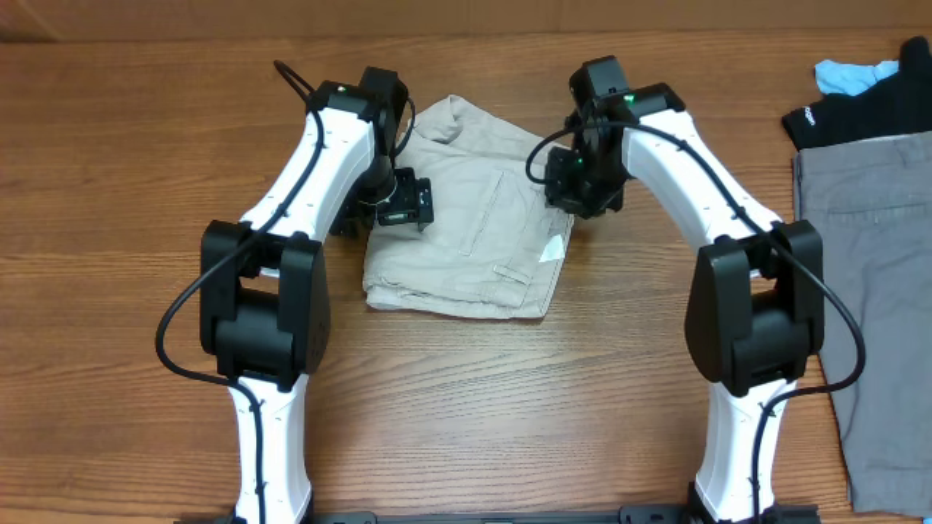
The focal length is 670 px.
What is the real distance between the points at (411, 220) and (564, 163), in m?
0.204
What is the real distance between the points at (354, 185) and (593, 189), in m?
0.283
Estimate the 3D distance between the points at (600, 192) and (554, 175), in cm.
6.1
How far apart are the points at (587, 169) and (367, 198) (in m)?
0.262
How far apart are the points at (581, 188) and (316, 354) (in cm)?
39.8
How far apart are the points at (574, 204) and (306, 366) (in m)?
0.421
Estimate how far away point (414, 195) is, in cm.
82.6
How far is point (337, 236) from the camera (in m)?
0.844
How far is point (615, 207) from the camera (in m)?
0.833
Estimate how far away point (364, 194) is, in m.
0.780
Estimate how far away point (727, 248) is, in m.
0.510
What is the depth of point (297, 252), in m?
0.512
